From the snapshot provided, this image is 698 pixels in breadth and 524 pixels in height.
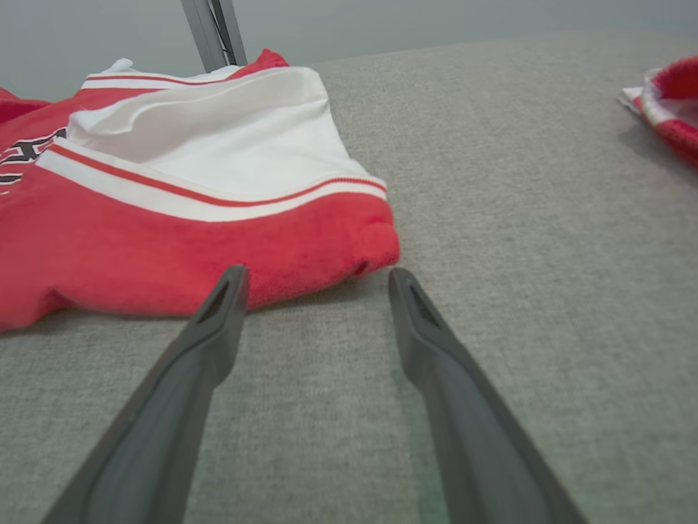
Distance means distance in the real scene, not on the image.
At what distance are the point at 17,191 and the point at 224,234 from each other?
0.351 feet

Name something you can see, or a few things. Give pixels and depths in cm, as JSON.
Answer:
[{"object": "grey table", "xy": [513, 291], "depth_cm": 11.8}, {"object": "wall", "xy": [4, 36], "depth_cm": 47.6}, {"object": "garment", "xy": [113, 247], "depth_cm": 11.9}]

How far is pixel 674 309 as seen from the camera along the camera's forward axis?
0.112 m

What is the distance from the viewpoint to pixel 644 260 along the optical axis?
124 millimetres

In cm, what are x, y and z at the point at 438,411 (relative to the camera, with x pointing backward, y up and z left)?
(-7.4, -3.0, -1.8)

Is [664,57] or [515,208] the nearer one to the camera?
[515,208]

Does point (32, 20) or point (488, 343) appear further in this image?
point (32, 20)

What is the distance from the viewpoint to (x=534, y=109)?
0.641ft

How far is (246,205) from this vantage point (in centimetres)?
13.1

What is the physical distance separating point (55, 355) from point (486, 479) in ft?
0.425

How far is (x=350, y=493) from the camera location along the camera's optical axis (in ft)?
0.279

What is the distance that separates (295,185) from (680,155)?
16.7 cm

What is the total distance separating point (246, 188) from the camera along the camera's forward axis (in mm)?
142

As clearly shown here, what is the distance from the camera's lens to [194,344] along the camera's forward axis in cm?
7.4

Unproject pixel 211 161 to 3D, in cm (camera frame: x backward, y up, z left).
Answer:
(-16.0, 4.6, 6.4)

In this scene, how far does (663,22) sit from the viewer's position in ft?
1.804

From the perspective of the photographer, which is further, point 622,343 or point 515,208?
point 515,208
